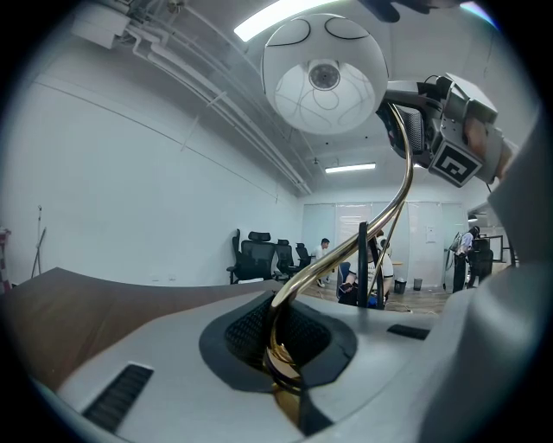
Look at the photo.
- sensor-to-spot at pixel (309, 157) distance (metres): 3.23
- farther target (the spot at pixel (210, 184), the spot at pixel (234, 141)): spot at pixel (234, 141)
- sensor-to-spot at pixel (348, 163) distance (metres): 3.40
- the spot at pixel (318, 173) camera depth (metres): 4.08
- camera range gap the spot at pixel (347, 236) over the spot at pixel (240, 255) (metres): 1.59
